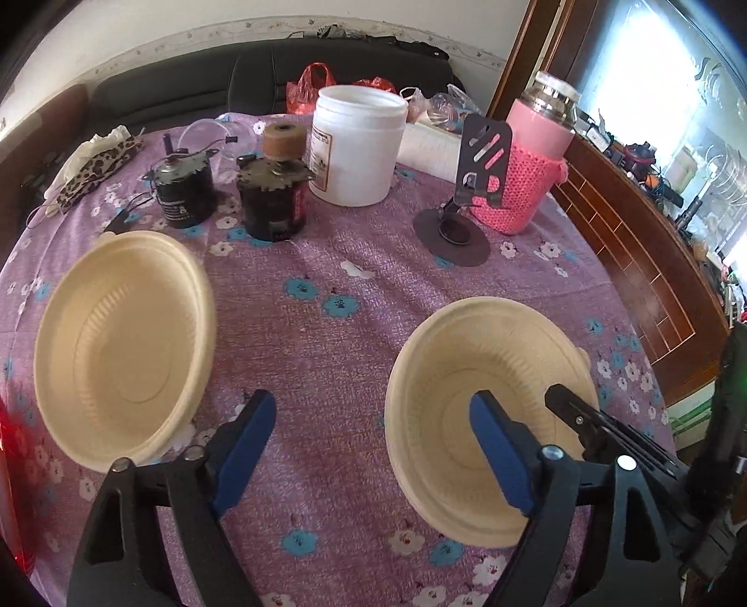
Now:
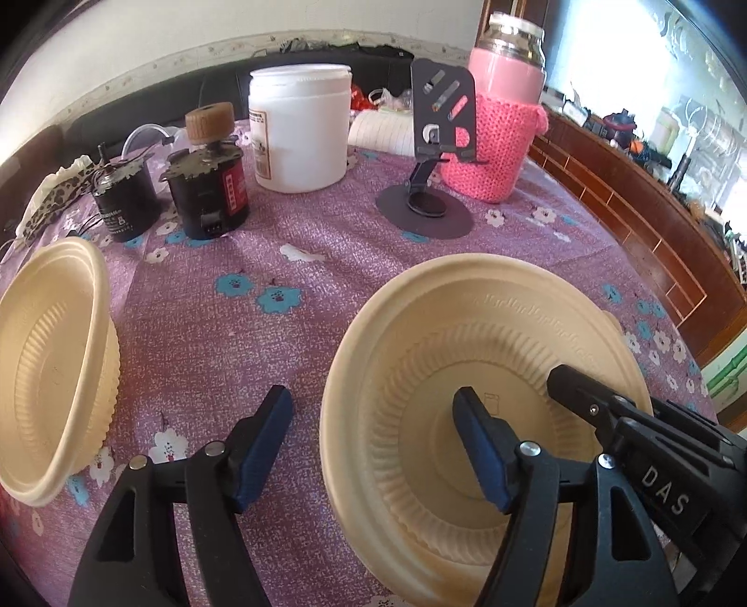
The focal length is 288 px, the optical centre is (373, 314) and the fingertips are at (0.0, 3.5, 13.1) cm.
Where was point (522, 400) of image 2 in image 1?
[508, 402]
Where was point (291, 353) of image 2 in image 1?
[350, 349]
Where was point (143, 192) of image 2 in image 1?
[204, 185]
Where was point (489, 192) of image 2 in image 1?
[506, 226]
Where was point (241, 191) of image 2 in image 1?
[303, 203]
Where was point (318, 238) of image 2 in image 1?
[369, 256]
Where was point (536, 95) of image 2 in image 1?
[562, 151]
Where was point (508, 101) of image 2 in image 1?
[537, 156]
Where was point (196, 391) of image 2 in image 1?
[274, 373]
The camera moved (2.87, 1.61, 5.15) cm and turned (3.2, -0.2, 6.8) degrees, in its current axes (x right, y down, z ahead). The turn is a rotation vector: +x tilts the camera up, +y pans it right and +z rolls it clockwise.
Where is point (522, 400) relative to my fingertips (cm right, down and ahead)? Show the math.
Match in image 1: (508, 402)
Lens distortion: too large to triangulate
Depth ≈ 13.0 cm
Right of the camera ≈ 7.7 cm
Down from the camera ≈ 4.5 cm
Offset = (right, down, depth) - fingertips = (7.7, 4.5, 13.0) - (0.0, 3.5, 13.1) = (7.7, 1.0, -0.1) cm
Would closing now pinch that exact spot? no
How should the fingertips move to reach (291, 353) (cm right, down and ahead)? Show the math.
Match in image 1: (350, 349)
Lens distortion: small
With the camera's turn undone = (350, 349) rotated by (-3.2, 0.2, -6.8) degrees = (356, 368)
Parallax in x = 356 - 291 = 65 px
Pixels from centre = 356 - 373 = -17 px
Depth = (focal length × move right - pixels from centre × move ahead) / parallax = (288 × 2.87 - (-17) × 5.15) / 65 = (826.56 - (-87.55)) / 65 = 914.11 / 65 = 14.1 cm
Right of the camera ≈ -4.2 cm
Down from the camera ≈ 2.0 cm
Offset = (right, down, depth) - fingertips = (-4.2, 2.0, 14.1) - (0.0, 3.5, 13.1) = (-4.2, -1.5, 1.0) cm
Would closing now pinch that exact spot? maybe
